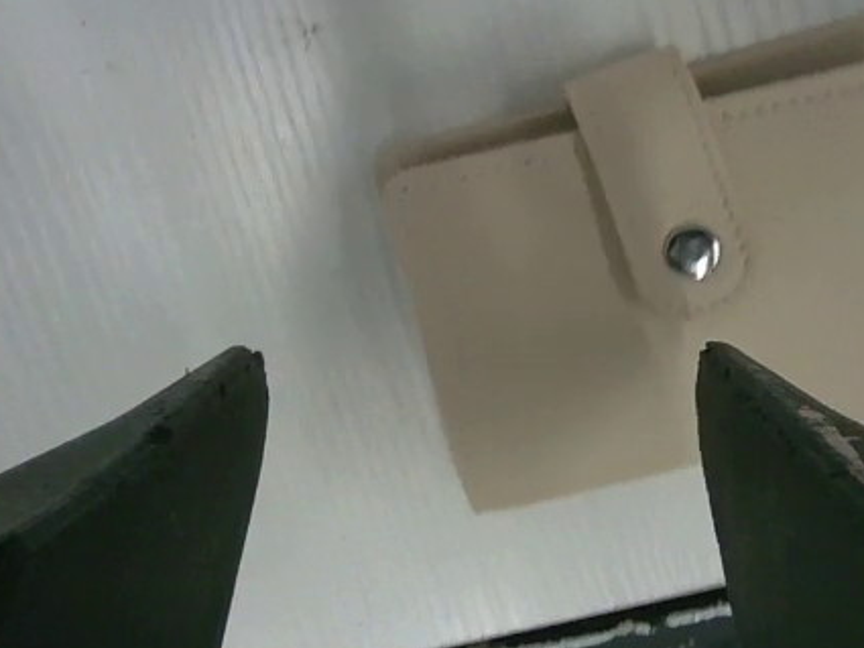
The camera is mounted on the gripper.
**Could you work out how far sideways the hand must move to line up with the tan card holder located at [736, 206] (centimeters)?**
4.6 centimeters right

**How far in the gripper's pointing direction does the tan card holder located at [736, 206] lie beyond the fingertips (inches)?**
1.0 inches

